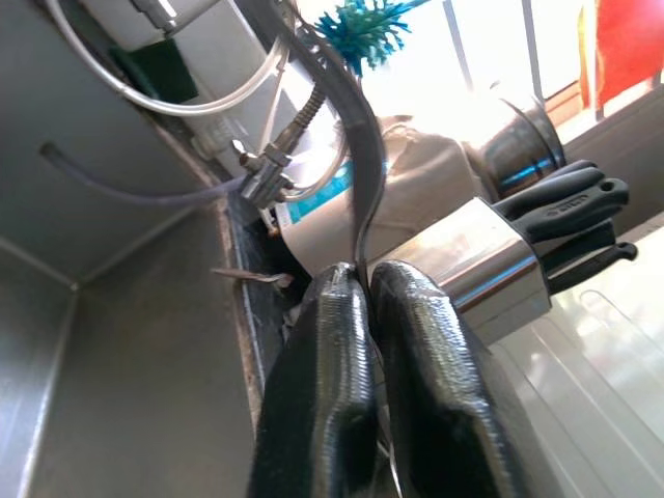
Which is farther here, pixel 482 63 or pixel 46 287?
pixel 482 63

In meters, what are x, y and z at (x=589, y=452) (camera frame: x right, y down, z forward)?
(0.316, 0.256, 0.506)

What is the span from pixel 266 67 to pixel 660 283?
622mm

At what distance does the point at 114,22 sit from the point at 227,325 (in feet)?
1.069

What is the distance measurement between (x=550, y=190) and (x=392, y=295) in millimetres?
361

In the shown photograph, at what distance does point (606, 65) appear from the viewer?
0.629m

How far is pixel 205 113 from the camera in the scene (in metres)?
0.454

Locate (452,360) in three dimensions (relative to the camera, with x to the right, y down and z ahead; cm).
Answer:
(1.7, 1.7, 6.1)

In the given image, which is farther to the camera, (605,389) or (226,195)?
(605,389)

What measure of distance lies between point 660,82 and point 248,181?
703 mm

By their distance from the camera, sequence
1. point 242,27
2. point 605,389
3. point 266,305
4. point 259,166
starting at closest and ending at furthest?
point 259,166
point 266,305
point 242,27
point 605,389

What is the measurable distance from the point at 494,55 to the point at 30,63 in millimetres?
561

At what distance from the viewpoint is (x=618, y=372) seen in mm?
546

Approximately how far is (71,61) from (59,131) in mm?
69

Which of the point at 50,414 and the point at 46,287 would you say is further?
the point at 46,287

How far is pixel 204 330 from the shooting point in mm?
355

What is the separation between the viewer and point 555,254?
422 millimetres

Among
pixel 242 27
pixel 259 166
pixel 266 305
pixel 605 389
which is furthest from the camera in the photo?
pixel 605 389

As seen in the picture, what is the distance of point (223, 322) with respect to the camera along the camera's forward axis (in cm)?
35.1

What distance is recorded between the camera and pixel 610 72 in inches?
25.11

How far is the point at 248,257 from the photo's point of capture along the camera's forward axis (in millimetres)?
432

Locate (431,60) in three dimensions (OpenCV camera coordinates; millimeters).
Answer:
(132, -259, 568)

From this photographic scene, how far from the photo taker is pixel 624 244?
0.394 metres
